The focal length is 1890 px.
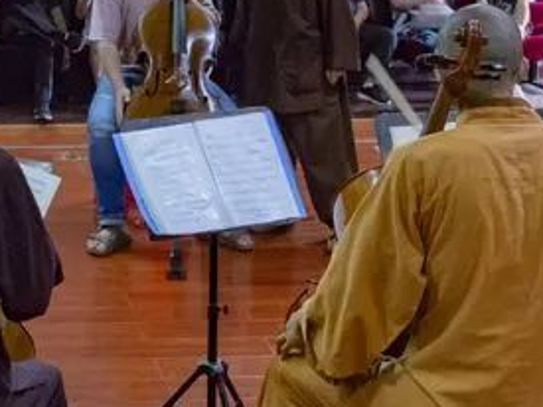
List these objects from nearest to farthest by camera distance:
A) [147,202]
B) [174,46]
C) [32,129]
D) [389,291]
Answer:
[389,291] → [147,202] → [174,46] → [32,129]

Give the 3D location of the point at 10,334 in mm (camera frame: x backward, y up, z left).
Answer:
(-3813, -263, 520)

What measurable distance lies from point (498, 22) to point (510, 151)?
9.5 inches

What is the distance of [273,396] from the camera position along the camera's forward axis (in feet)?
11.8

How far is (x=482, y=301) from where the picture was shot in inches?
121

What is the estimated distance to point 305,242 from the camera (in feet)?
22.7

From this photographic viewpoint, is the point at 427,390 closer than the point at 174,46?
Yes

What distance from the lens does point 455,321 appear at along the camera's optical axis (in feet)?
10.1

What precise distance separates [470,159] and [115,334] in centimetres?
274

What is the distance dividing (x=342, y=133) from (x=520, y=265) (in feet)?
12.0

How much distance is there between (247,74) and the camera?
6.66m

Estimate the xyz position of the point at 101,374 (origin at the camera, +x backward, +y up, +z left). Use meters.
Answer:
(-5.25, -0.47, 0.47)

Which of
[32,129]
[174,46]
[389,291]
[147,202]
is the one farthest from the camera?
[32,129]

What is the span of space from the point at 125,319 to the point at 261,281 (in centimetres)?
65

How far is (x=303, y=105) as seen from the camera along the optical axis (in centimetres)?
659

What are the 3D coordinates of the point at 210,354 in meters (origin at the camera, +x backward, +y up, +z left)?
(-4.50, -0.36, 0.14)

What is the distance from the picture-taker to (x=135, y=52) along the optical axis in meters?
6.67

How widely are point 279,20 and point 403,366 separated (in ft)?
11.4

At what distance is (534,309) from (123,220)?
12.6ft

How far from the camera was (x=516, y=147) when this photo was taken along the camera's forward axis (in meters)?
3.09

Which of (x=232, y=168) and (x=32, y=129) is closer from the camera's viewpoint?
(x=232, y=168)

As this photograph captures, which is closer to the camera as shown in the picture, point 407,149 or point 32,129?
point 407,149

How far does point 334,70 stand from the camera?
657 cm
